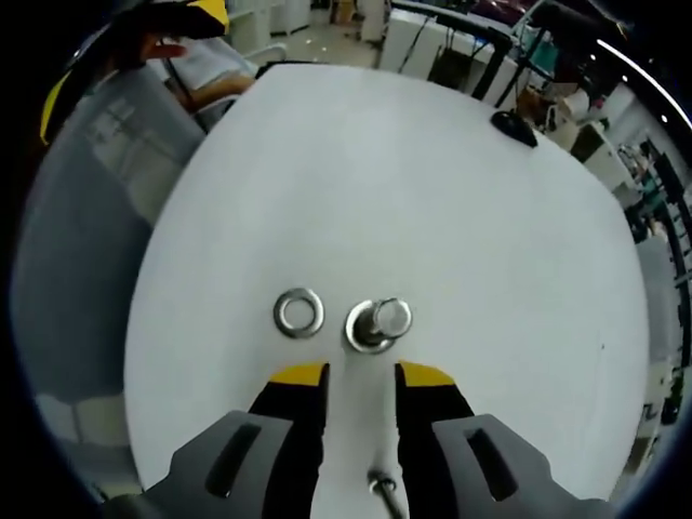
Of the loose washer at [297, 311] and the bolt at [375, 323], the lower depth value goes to the bolt.
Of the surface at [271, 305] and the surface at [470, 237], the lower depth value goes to the surface at [271, 305].
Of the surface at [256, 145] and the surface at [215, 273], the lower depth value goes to the surface at [215, 273].
